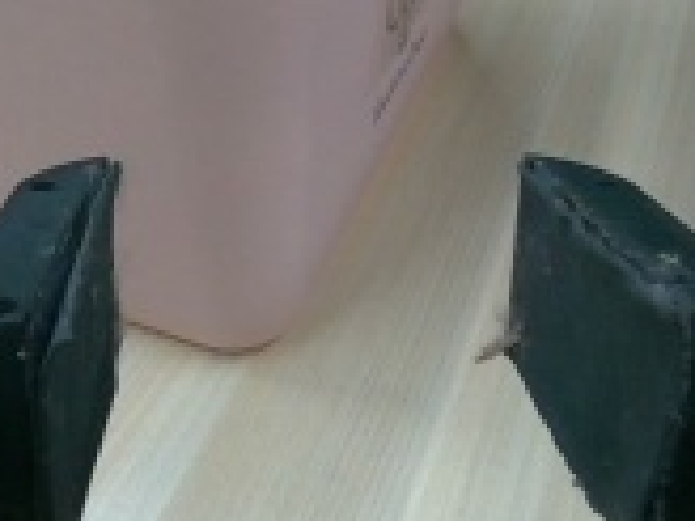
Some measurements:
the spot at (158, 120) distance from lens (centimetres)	20
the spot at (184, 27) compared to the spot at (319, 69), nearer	spot at (184, 27)
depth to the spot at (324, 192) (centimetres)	25
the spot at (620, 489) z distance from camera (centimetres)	8
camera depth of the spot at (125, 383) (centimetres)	25
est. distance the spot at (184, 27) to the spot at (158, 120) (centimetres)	3
